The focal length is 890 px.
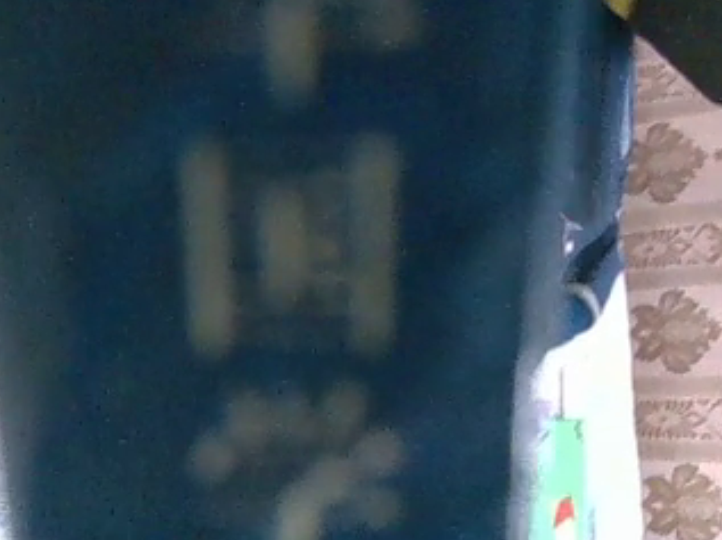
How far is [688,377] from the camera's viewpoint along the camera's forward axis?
2.405 ft

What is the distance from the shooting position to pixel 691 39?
21.4 cm

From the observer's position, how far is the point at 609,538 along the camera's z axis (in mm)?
612

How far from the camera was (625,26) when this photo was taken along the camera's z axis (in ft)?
0.752

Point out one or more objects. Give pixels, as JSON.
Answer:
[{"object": "blue book", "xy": [283, 169]}]

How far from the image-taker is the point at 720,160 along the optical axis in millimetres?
731

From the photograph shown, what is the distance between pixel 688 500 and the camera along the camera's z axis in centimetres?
72.7

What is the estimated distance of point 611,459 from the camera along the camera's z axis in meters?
0.633
